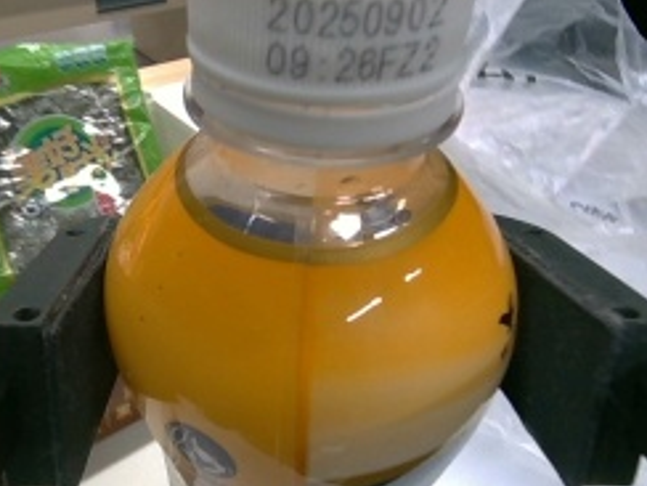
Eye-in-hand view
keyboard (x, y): not visible
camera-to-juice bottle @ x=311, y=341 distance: 5.6cm
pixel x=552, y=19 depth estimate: 39.7cm
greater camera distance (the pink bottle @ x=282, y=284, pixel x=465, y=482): not visible
